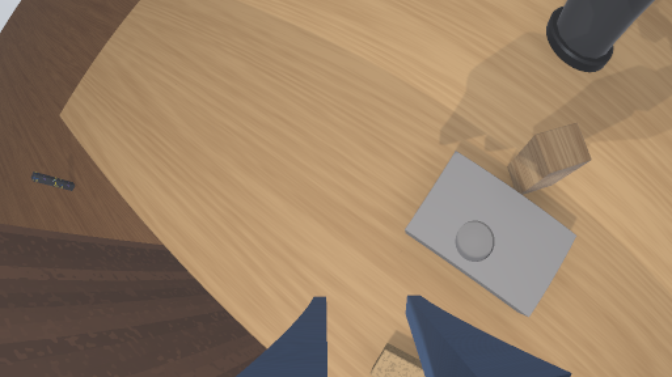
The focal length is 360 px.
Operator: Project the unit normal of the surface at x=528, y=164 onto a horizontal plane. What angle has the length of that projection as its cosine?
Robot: 0 deg
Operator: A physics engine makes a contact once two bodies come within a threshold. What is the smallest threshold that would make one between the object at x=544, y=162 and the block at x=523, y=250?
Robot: 0.3 in
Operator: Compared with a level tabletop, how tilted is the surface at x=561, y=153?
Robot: 0 deg
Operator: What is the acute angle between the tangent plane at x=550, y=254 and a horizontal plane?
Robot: 0 deg
